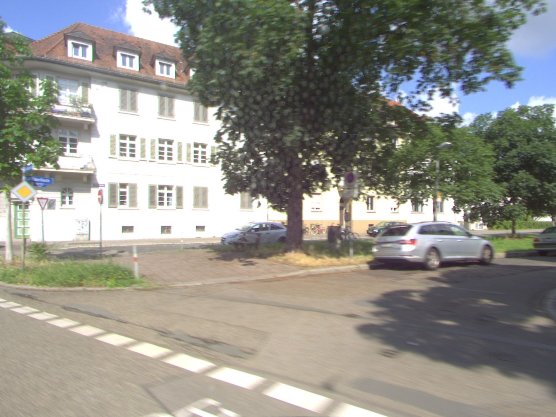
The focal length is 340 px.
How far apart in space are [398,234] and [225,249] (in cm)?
823

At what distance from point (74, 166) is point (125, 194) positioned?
136 inches

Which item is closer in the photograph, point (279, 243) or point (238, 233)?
point (279, 243)

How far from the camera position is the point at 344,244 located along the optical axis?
17.7 metres

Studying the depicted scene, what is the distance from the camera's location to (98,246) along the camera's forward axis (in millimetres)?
20196

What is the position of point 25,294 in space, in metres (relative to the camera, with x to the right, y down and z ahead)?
(-5.30, 1.74, 7.53)

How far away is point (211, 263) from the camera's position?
37.6 feet

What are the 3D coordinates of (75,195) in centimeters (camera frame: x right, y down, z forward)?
(-1351, -83, 2380)

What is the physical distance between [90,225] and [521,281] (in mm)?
24438

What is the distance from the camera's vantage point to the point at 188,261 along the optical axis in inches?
469

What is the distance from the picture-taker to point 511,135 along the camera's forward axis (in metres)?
21.8

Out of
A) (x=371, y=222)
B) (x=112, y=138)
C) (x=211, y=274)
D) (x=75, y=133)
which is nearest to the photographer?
(x=211, y=274)

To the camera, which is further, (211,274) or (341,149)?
(341,149)

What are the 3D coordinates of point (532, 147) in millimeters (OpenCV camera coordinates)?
(16258, -3754, 20863)

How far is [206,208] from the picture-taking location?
2742 centimetres

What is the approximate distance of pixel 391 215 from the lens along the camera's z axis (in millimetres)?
37099

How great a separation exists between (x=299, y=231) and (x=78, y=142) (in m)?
19.0

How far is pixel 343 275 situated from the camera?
30.8 ft

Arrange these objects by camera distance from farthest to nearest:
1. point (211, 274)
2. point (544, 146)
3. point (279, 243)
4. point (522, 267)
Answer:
point (544, 146) > point (279, 243) > point (522, 267) > point (211, 274)

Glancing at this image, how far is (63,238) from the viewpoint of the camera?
23318mm

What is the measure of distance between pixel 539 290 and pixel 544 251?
11.3m

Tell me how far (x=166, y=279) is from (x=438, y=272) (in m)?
7.41

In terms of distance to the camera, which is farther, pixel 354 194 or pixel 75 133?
pixel 75 133
